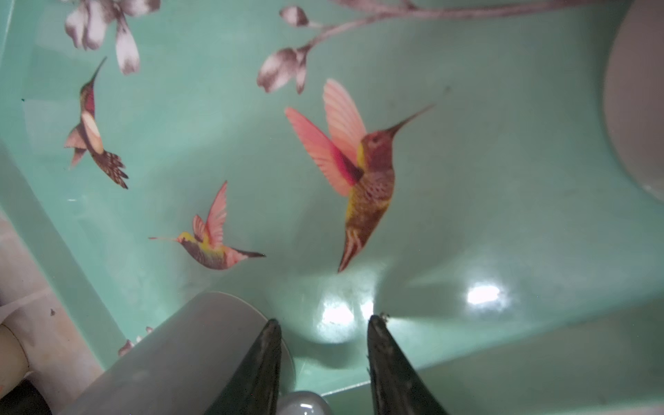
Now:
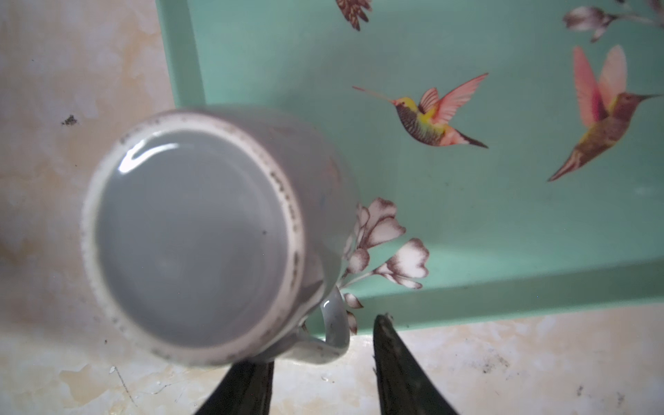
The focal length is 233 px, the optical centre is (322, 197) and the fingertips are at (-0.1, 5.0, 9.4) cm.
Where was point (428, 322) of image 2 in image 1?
out of view
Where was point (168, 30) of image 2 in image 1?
[34, 254]
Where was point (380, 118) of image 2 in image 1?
[177, 257]
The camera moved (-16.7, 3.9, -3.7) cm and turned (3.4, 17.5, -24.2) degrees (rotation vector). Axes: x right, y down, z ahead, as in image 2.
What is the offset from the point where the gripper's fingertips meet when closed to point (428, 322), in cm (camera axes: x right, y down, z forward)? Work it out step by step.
Match in image 1: out of view, so can't triangulate
Depth ~ 13.3 cm
Right of the camera ~ 6.1 cm
Down from the camera ~ 6.7 cm
Offset = (right, down, depth) - fingertips = (6.1, 6.7, 13.3) - (-0.1, 5.0, 9.4) = (6.2, 1.7, 3.9) cm
If I closed now, would that point be between the fingertips? no
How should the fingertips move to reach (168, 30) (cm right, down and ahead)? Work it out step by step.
Match in image 1: (34, 254)
Lens distortion: small
With the camera's turn undone = (34, 254) rotated by (-3.4, -17.5, 24.2) degrees = (-271, 79)
Disparity in x = -271 - 168 = -439 px
Pixels from centre = -271 - 322 = -593 px
Depth = (focal length * move right - pixels from centre * move ahead) / disparity = (233 * (-16.7) - (-593) * (-3.7)) / (-439) = (-3891.1 - 2194.1) / (-439) = -6085.2 / (-439) = 13.9 cm
Right of the camera ~ -9.2 cm
Down from the camera ~ -9.3 cm
Offset = (right, down, depth) - fingertips = (-9.2, -9.3, 13.9) - (-0.1, 5.0, 9.4) = (-9.1, -14.3, 4.5) cm
If I closed now, would that point be between the fingertips? no
